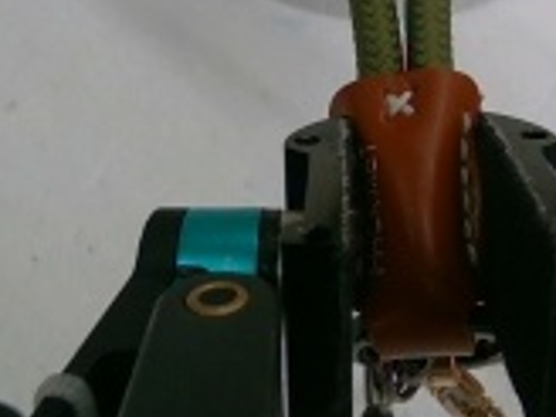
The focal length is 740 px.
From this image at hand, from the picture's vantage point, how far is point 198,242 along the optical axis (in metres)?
0.080

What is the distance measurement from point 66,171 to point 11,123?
26 millimetres

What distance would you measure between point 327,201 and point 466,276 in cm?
2.2

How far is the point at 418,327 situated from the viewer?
8.6 cm

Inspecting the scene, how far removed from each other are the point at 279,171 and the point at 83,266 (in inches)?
2.66

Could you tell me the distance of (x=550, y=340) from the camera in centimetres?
7.1

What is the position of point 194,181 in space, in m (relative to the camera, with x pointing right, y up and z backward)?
(-0.026, 0.009, -0.241)

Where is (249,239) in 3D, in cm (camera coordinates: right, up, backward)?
(-0.3, -0.3, -7.9)

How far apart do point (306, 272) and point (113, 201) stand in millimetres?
178

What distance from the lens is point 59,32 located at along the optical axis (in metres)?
0.261

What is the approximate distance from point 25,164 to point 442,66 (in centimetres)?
18.8

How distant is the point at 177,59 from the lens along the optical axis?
0.832ft

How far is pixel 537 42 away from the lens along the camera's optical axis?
0.246m

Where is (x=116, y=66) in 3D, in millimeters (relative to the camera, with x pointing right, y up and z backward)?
(-55, 49, -255)

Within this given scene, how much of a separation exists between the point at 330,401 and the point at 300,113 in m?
0.178

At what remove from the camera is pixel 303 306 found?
0.073 m

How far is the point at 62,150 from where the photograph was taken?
0.812 ft

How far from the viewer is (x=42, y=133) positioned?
25.0 cm
